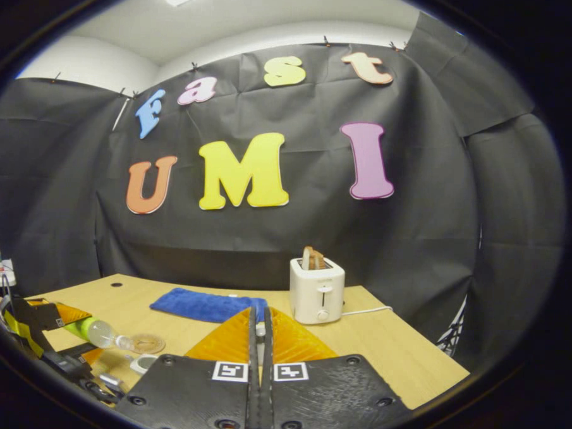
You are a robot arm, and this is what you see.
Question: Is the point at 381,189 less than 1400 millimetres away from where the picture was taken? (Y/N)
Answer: Y

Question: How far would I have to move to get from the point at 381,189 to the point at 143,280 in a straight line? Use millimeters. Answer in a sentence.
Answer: A string stretched from the point at 381,189 to the point at 143,280 would measure 1038 millimetres.

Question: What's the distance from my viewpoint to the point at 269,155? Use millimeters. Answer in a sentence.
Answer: The point at 269,155 is at a depth of 710 millimetres.

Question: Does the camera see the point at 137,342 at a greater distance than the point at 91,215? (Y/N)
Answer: N

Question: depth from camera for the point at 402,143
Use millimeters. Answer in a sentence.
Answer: Looking through the camera, the point at 402,143 is about 621 millimetres away.

